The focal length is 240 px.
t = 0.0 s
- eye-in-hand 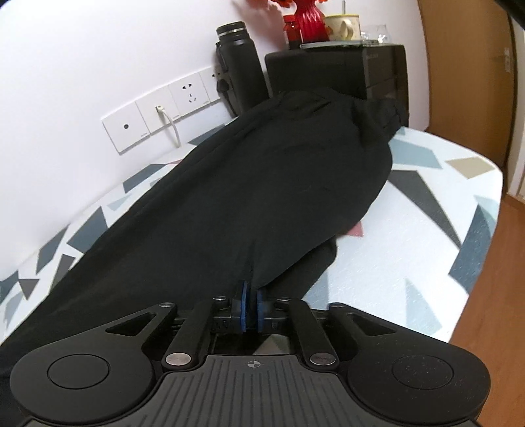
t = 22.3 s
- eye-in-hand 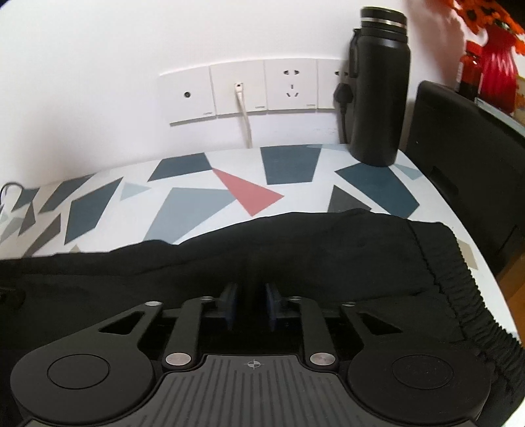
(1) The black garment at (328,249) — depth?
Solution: 16.3 cm.
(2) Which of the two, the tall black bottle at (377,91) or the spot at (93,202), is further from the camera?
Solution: The spot at (93,202).
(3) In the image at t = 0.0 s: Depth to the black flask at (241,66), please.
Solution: 46.9 cm.
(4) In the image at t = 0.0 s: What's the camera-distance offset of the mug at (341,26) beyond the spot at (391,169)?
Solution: 11.3 cm.
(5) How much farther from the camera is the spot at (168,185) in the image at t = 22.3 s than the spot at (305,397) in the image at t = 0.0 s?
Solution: 30.6 cm.
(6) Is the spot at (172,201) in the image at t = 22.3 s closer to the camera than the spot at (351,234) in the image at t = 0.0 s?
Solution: No.
